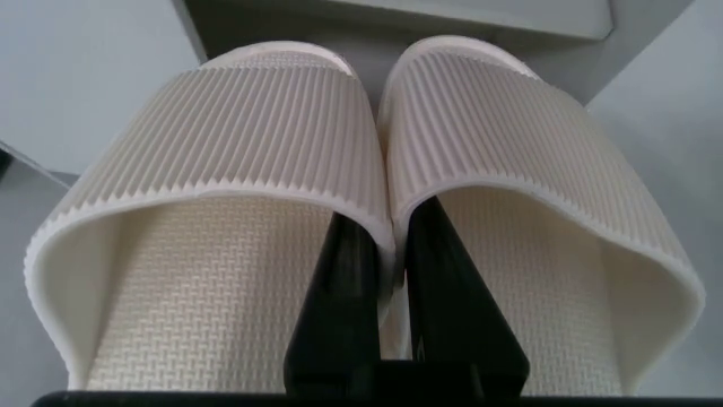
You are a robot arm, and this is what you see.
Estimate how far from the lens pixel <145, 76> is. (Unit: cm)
Approx. 25.4 centimetres.
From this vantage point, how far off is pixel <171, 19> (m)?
Approx. 0.214 metres.
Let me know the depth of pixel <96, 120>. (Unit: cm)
Approx. 30.0 centimetres.
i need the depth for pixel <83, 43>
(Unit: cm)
Approx. 23.0 centimetres.
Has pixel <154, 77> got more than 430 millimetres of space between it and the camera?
No.
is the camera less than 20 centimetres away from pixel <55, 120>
No.
